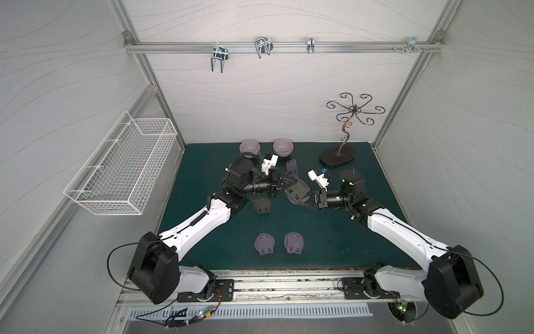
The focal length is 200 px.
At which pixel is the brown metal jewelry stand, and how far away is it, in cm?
(337, 156), 116.8 cm
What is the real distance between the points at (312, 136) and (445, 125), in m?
0.612
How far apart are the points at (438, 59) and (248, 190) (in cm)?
92.1
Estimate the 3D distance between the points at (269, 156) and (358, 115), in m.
0.486
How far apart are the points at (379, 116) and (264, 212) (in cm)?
68.2
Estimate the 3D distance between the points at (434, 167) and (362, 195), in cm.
43.6
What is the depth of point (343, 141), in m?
1.089
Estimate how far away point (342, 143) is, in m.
1.110
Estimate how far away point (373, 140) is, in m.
1.266
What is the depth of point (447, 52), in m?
0.792
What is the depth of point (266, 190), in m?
0.653
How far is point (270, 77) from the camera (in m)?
0.946
